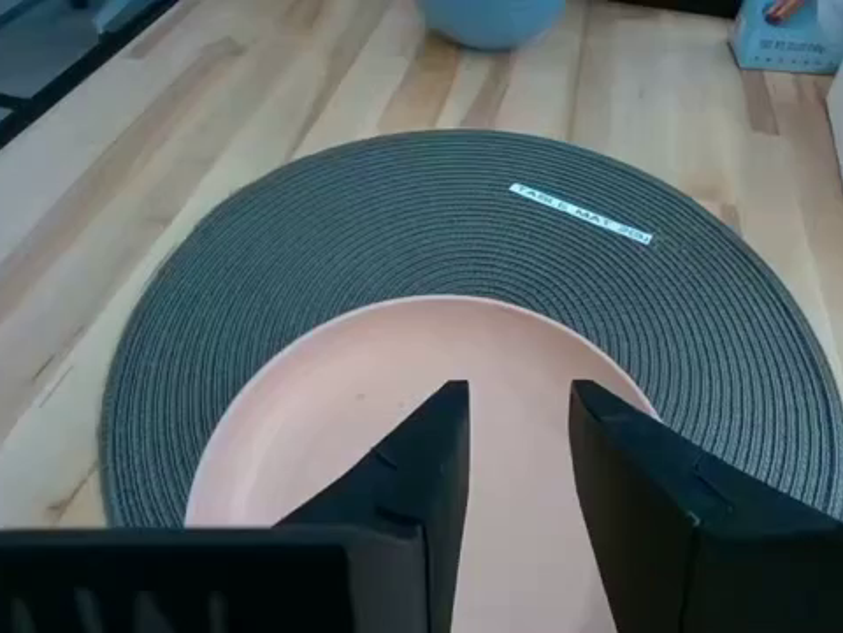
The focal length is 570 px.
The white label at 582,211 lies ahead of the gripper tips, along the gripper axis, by 0.278m.
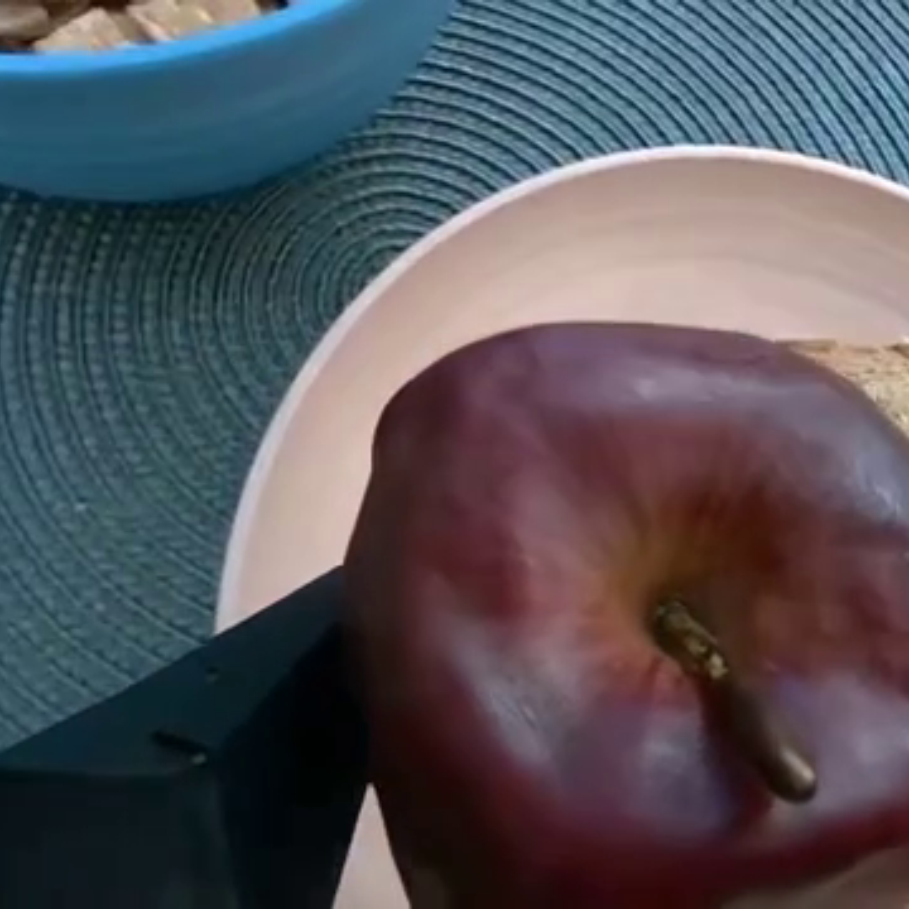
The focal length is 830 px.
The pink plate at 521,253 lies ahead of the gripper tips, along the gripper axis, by 0.075m.
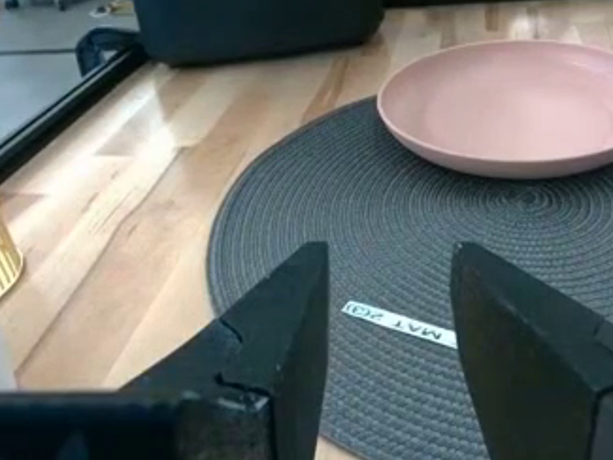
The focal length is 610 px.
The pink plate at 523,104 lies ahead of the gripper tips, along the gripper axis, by 0.343m.
